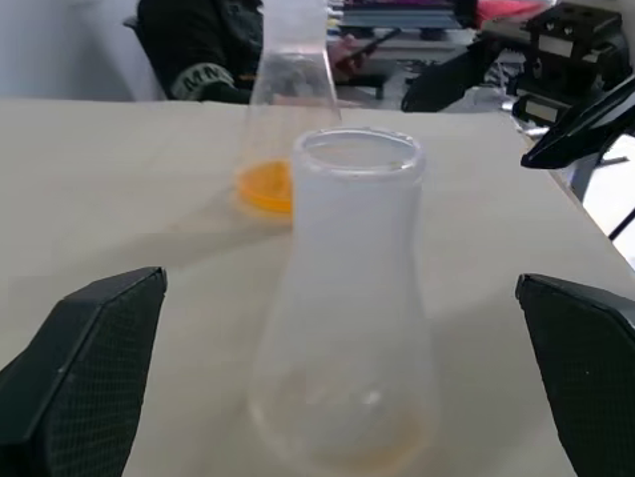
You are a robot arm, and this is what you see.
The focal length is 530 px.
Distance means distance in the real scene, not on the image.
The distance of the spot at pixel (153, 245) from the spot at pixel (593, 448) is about 33.2 cm.
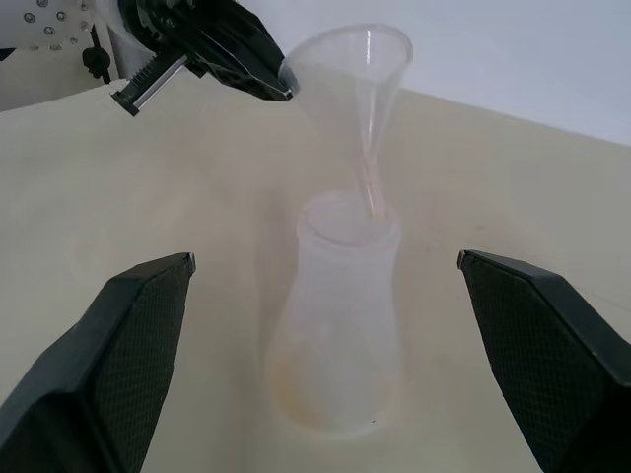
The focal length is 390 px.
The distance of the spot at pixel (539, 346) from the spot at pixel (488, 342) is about 1.9 cm.
